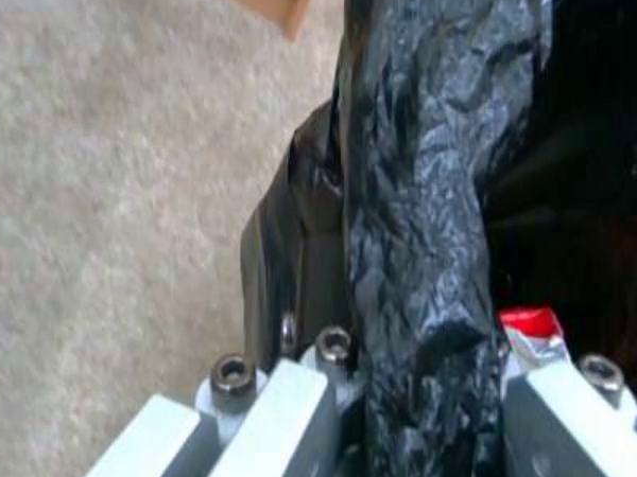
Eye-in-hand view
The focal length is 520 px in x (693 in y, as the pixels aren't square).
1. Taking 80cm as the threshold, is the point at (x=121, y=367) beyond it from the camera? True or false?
False.
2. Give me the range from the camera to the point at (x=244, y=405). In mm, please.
Approximately 95mm.
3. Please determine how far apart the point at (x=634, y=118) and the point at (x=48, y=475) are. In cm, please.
Approximately 37.3cm.
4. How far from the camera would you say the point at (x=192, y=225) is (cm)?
Approximately 47.4cm.
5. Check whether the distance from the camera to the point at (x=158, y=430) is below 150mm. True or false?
True.
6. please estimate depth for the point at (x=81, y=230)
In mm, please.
Approximately 431mm.
